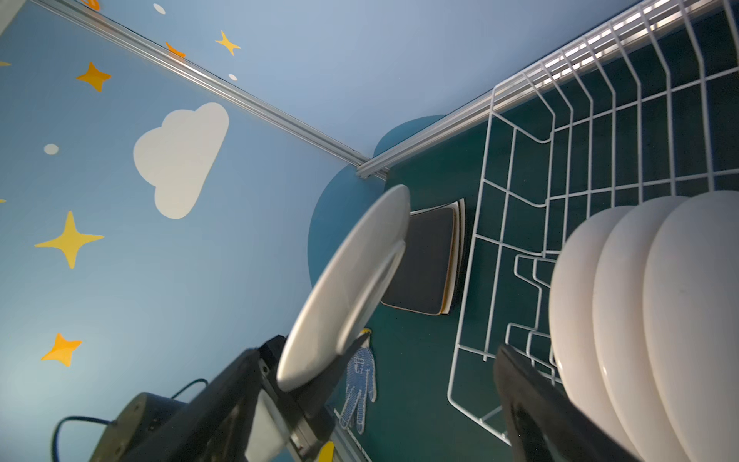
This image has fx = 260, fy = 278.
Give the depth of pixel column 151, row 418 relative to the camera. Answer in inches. 7.7in.
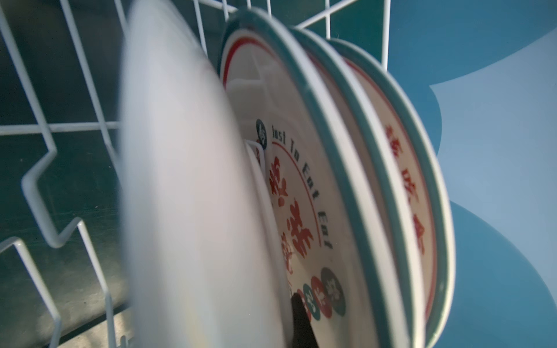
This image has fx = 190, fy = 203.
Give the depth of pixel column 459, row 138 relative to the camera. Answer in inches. 16.2in.
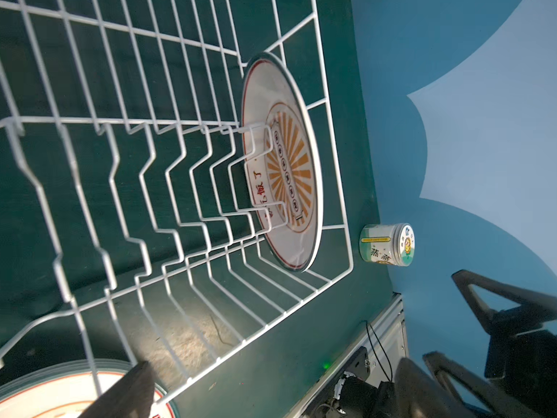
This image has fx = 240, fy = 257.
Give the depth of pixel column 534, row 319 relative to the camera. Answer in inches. 8.6in.
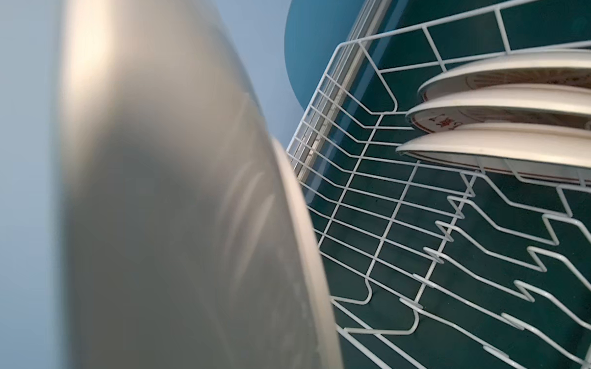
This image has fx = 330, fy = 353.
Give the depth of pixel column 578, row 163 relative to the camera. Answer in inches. 6.1in.
